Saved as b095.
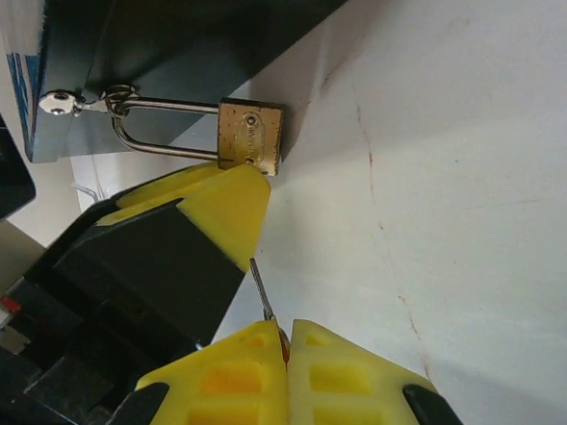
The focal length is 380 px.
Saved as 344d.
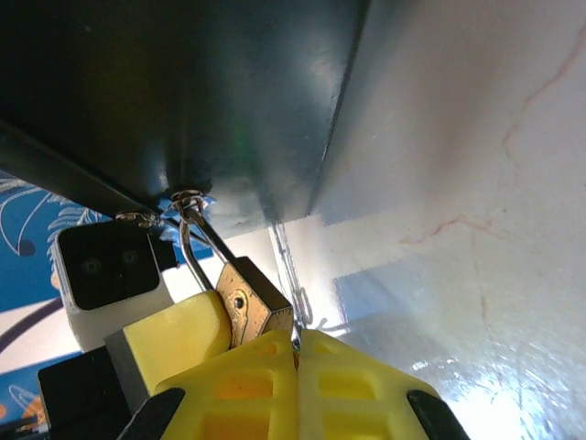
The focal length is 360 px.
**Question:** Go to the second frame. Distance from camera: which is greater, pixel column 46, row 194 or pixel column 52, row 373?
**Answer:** pixel column 46, row 194

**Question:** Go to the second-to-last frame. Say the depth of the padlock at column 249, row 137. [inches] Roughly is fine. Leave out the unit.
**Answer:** 6

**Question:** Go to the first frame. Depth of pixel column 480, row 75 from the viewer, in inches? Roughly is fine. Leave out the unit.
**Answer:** 4

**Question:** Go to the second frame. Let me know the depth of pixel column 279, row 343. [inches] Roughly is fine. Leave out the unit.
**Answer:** 3

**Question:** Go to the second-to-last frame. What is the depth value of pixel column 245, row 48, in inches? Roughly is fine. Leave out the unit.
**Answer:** 5

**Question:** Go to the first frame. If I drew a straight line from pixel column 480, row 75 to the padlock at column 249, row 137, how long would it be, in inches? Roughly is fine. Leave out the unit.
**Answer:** 3

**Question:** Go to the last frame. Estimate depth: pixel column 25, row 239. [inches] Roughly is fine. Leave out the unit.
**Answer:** 28

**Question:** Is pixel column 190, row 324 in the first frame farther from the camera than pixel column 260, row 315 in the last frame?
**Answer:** yep

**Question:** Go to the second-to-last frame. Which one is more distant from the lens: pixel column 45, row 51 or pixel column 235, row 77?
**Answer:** pixel column 235, row 77

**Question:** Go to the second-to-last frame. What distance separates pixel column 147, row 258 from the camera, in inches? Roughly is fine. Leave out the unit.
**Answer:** 5

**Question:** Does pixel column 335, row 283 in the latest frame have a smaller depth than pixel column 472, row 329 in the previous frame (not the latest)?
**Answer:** nope

